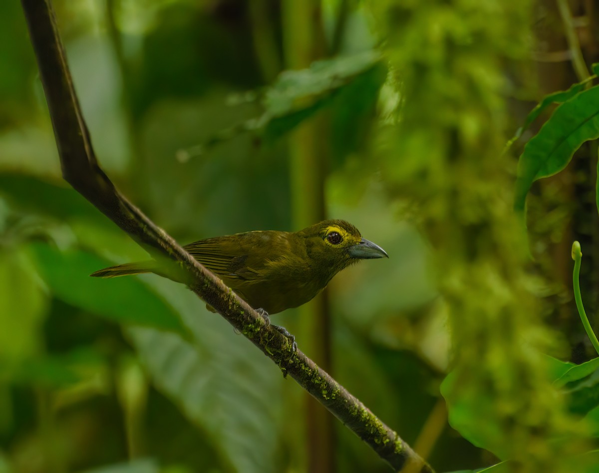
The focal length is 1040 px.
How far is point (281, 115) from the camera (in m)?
0.668
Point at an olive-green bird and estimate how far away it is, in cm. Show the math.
Pixel: (275, 260)
Edges: (93, 275), (386, 253)
Apparent span = √((386 - 93)² + (275 - 253)²) = 294 px
True span ≈ 17.0 cm
Depth = focal length · true span / apparent span = 1040 · 17.0 / 294 = 60.1 cm
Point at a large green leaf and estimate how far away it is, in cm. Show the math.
Pixel: (309, 95)
Edges: (195, 149), (381, 63)
Apparent span = √((381 - 195)² + (149 - 63)²) = 205 px
True span ≈ 13.2 cm
Depth = focal length · true span / apparent span = 1040 · 13.2 / 205 = 67.0 cm
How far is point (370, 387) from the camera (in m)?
0.904
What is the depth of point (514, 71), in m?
0.707
